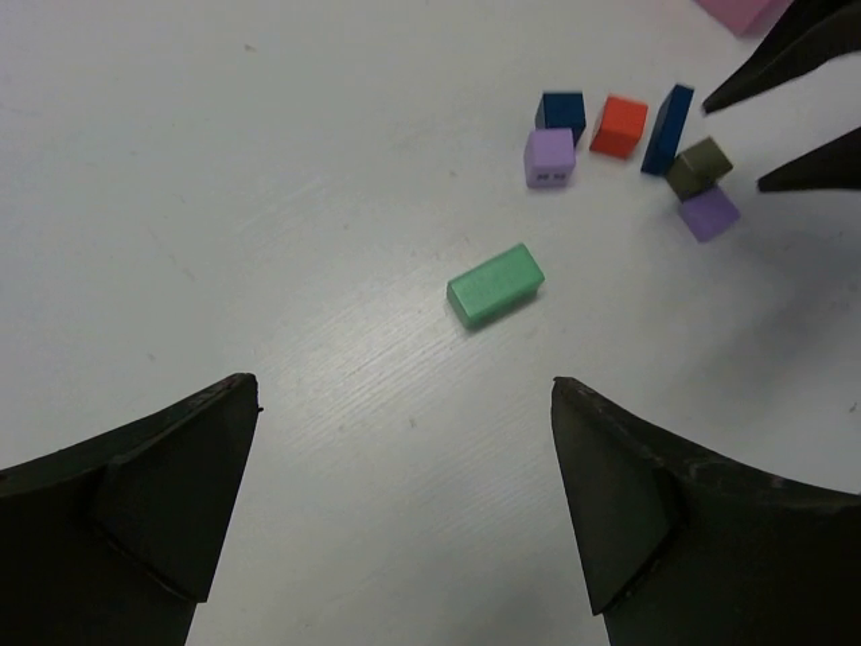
[request] How far into the scene is the green block near column 503, row 281, counting from the camera? (in meters) A rough figure will do.
[reply] 0.35 m
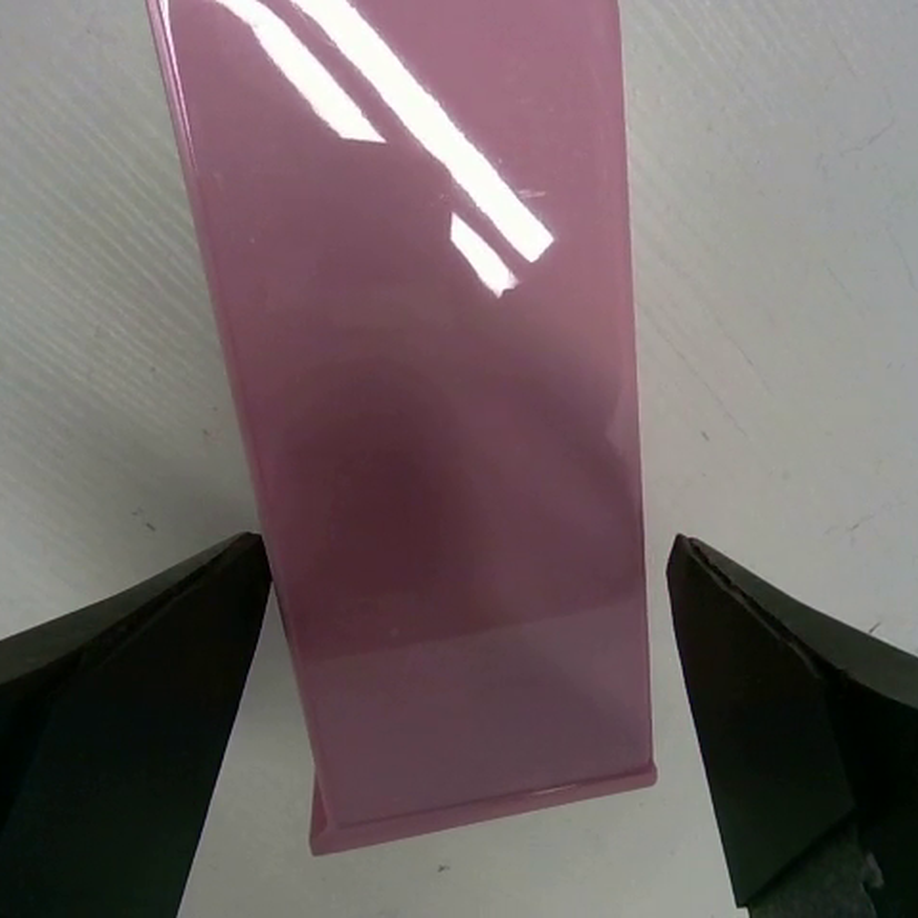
[request] How far into the scene is the glossy pink plastic tray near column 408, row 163, counting from the camera? (in meters) A rough figure will do.
[reply] 0.12 m
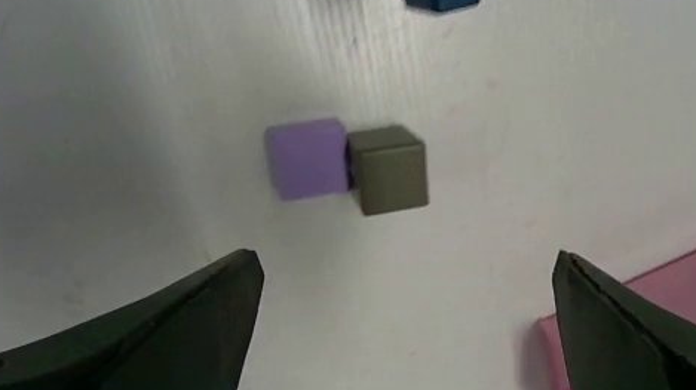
[request] How far into the scene is the small purple block near column 303, row 150, counting from the camera? (in meters) A rough figure will do.
[reply] 0.24 m
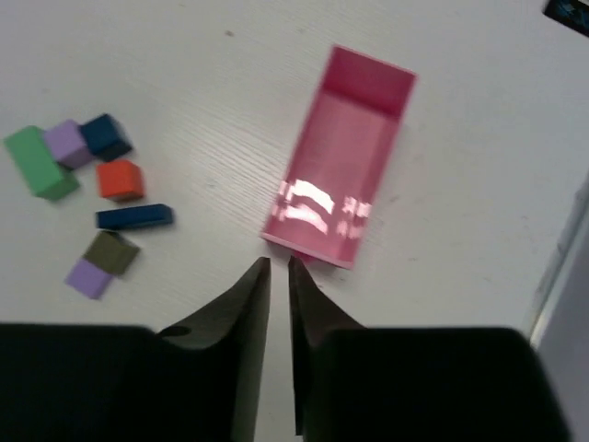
[request] How far into the scene is the pink tray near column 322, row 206, counting from the camera? (in meters) A rough figure will do.
[reply] 0.35 m
